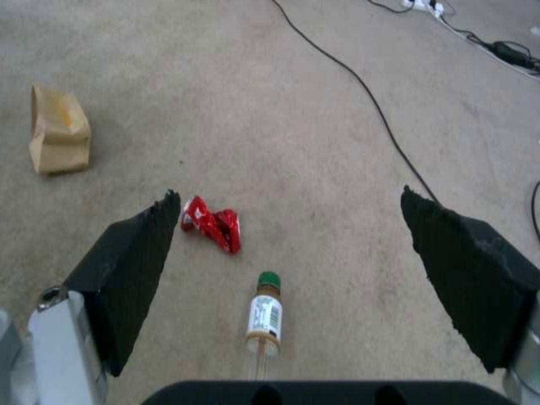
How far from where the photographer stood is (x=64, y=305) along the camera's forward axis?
0.067 m

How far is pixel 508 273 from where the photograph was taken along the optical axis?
2.98 inches

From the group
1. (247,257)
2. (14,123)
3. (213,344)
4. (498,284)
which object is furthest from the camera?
(14,123)

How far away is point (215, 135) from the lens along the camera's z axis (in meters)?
0.695

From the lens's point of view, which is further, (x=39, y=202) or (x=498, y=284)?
(x=39, y=202)

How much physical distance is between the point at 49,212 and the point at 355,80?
908mm

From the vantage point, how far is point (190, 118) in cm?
72.0

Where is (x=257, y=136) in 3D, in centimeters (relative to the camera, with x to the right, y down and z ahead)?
(-3.4, -13.1, 71.7)

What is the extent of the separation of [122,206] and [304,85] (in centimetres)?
60.8

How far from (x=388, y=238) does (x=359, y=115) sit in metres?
0.360

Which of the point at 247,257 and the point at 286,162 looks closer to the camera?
the point at 247,257

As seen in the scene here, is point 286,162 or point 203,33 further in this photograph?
point 203,33

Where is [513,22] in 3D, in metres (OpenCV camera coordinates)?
(1.420, -0.797, 1.604)

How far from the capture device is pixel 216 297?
472 millimetres

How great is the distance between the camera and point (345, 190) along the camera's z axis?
0.658 metres

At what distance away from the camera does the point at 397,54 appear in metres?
1.141

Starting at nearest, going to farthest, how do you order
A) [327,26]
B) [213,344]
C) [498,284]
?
[498,284]
[213,344]
[327,26]

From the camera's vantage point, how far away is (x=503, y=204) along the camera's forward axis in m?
0.716

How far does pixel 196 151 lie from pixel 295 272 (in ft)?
1.070

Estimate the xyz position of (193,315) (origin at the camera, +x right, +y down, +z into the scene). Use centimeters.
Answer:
(-12.7, 13.7, 45.0)

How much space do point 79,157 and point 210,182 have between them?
268mm

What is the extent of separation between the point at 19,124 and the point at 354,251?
2.543ft

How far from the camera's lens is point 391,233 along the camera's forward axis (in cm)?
60.7
